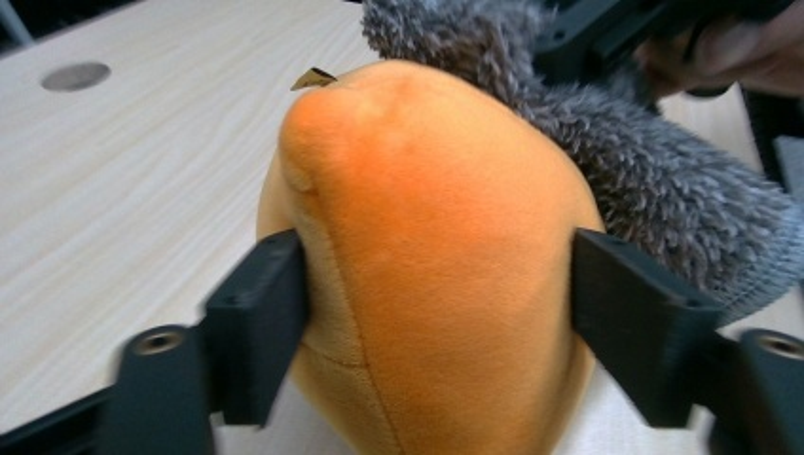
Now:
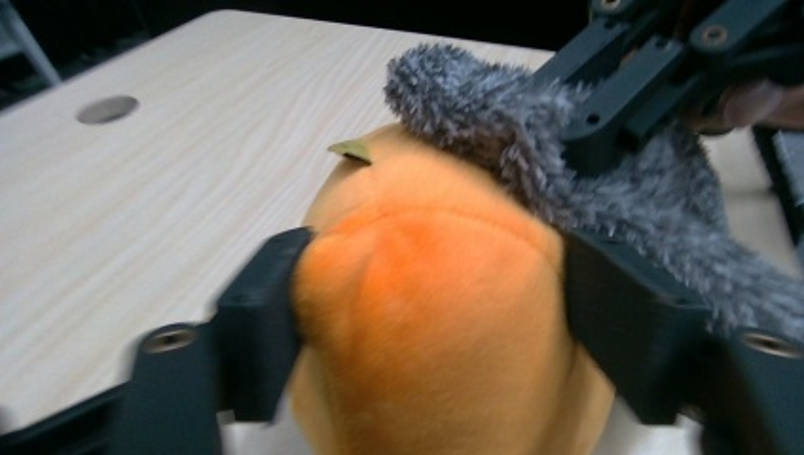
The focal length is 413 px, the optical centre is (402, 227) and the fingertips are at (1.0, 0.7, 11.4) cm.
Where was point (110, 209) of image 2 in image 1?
[74, 182]
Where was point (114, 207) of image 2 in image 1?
[78, 180]
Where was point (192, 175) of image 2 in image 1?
[164, 149]
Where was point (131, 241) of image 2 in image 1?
[95, 218]
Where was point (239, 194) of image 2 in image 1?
[215, 171]
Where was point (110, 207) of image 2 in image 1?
[74, 180]
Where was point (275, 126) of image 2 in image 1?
[257, 101]
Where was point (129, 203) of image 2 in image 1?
[95, 177]
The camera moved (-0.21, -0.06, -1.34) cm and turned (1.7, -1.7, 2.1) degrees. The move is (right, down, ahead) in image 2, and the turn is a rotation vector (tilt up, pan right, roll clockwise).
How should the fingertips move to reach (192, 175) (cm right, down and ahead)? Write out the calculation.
Match in image 1: (164, 149)
Lens distortion: small, but the parallax is too slight for a reliable depth
Depth by eye ≈ 29.4 cm
Right of the camera = (x - centre x) · depth / focal length = (192 - 402) · 29.4 / 413 = -14.9 cm
Down from the camera = (y - centre y) · depth / focal length = (175 - 227) · 29.4 / 413 = -3.7 cm
From the fingertips = (right, down, depth) - fingertips = (-14.9, -3.7, 29.4) - (1.0, 0.7, 11.4) = (-15.9, -4.4, 18.0) cm
Between the fingers? no
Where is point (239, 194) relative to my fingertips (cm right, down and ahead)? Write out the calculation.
Match in image 1: (215, 171)
Lens distortion: small, but the parallax is too slight for a reliable depth
Depth by eye ≈ 27.8 cm
Right of the camera = (x - centre x) · depth / focal length = (239 - 402) · 27.8 / 413 = -11.0 cm
Down from the camera = (y - centre y) · depth / focal length = (194 - 227) · 27.8 / 413 = -2.2 cm
From the fingertips = (right, down, depth) - fingertips = (-11.0, -2.2, 27.8) - (1.0, 0.7, 11.4) = (-12.0, -2.9, 16.4) cm
Between the fingers? no
